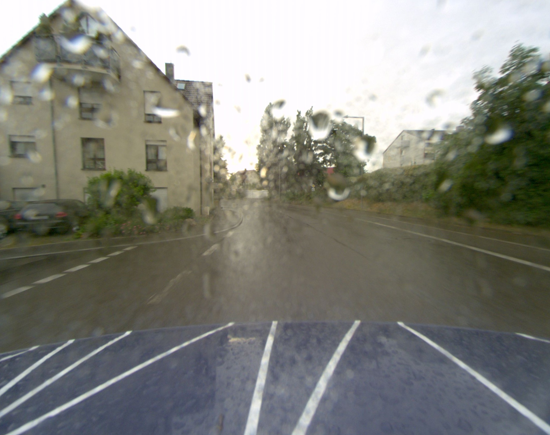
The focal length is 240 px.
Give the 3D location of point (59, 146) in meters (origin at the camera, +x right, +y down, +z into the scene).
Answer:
(-11.59, -3.85, 12.90)

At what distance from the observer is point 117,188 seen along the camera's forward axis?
432 inches

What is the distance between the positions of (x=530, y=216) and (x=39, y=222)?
17370mm

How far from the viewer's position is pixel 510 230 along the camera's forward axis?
8.77 m

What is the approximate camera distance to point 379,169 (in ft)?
69.6

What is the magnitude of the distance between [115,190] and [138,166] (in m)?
3.40

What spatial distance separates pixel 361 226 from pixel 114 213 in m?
11.2

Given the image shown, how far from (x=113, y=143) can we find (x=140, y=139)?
4.66 ft

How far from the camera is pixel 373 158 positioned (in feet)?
125

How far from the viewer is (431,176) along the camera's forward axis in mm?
13566

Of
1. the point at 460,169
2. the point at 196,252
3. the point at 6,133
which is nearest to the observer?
the point at 196,252

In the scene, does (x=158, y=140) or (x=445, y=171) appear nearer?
(x=445, y=171)

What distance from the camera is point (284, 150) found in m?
44.6

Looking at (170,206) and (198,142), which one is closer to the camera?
(170,206)

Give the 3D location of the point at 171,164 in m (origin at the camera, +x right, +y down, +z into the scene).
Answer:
(-6.06, -3.13, 14.09)

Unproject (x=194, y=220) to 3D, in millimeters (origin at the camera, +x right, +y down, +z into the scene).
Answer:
(-4481, 123, 13624)

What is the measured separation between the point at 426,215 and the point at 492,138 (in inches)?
213

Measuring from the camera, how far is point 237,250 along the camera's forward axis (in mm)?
7743

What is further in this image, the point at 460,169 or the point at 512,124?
the point at 460,169

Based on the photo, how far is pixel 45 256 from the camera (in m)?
7.63

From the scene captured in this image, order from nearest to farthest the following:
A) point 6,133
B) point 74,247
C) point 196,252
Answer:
point 196,252 → point 74,247 → point 6,133

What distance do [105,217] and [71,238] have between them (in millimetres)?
1495

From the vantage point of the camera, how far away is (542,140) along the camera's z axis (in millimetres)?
7624
